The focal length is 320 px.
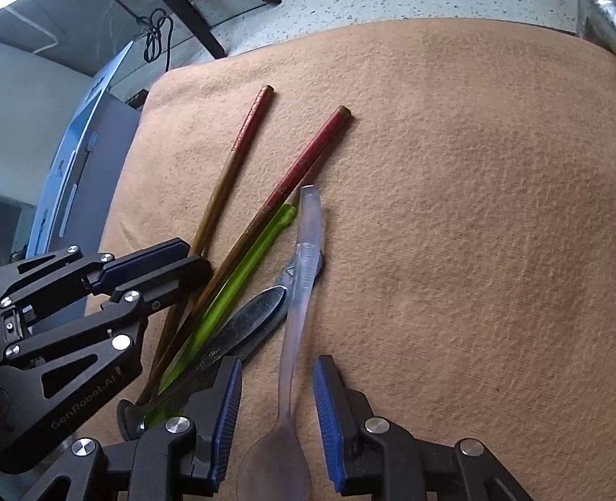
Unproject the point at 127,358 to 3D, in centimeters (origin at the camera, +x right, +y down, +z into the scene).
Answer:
(-7.0, 4.1, 10.4)

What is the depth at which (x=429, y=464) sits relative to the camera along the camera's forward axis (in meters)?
0.06

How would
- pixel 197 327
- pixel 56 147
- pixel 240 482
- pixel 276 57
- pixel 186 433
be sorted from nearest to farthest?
1. pixel 186 433
2. pixel 240 482
3. pixel 197 327
4. pixel 276 57
5. pixel 56 147

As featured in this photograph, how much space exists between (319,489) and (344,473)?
5.7 centimetres

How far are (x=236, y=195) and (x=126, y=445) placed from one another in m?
0.13

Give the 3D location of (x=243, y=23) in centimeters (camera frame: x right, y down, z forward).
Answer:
(-6.7, -27.1, 30.0)

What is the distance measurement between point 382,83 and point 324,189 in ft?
0.20

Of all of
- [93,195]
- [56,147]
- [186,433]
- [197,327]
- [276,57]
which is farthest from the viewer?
[56,147]

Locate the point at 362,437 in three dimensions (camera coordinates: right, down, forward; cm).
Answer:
(1.6, 4.8, 7.2)

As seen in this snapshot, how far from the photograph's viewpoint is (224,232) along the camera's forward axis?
6.46 inches

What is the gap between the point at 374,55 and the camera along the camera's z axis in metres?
0.14

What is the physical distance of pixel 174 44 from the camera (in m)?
0.38

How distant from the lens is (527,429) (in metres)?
0.07

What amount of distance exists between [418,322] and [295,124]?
114 millimetres

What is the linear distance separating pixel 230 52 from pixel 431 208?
0.976ft

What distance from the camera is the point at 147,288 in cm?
13.8

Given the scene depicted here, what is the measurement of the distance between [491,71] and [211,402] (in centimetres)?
17.2

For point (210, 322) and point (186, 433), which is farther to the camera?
point (210, 322)

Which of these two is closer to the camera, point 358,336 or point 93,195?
point 358,336

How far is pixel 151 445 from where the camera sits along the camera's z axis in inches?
2.36

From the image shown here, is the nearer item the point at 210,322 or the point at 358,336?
the point at 358,336

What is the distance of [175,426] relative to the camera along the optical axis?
6.9 centimetres

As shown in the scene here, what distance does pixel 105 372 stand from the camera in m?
0.09
